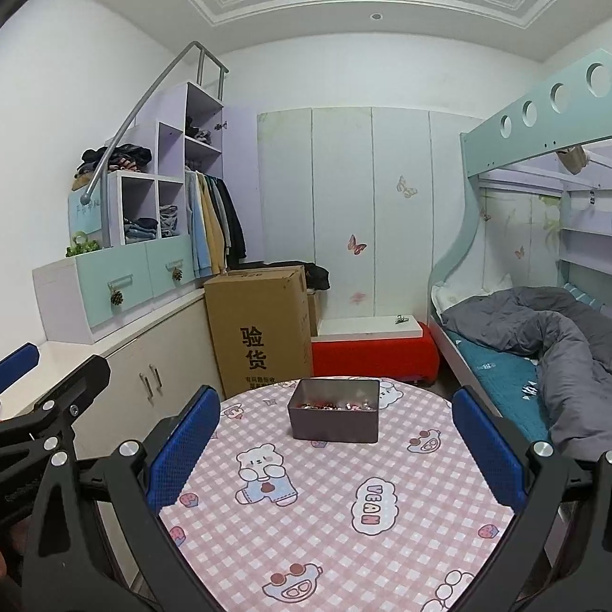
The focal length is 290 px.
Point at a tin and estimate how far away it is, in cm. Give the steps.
Location: (335, 417)
Edge pixels: (286, 408), (379, 411)
Apparent span = √((379 - 286)² + (411 - 408)²) = 93 px
Real span ≈ 14.1 cm
Depth = focal length · real span / apparent span = 290 · 14.1 / 93 = 44.0 cm
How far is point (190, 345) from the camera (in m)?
1.147
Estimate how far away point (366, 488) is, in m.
0.337
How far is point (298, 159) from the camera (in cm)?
171.2
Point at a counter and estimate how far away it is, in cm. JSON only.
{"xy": [318, 542], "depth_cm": 25.5}
